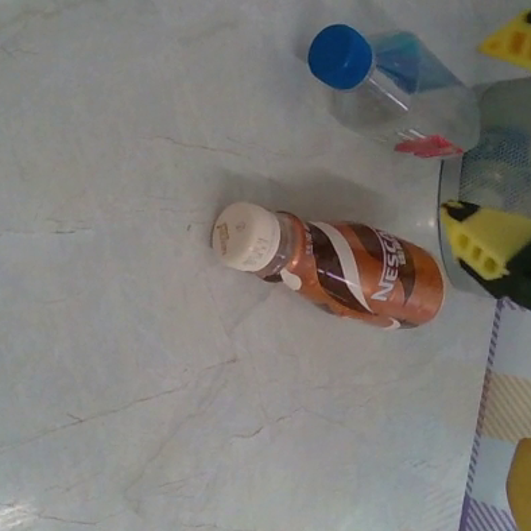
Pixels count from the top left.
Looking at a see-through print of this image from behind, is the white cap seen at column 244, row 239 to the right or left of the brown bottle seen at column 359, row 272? Right
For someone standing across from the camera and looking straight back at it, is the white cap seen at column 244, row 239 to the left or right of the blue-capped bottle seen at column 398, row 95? Right
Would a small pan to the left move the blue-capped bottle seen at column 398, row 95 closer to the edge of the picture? Yes
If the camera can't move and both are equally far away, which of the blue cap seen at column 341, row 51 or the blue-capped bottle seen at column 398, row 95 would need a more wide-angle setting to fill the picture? The blue-capped bottle
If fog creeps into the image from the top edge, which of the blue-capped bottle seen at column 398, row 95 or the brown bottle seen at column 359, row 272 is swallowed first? The blue-capped bottle
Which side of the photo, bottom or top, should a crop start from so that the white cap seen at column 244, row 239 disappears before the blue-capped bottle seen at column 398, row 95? Bottom
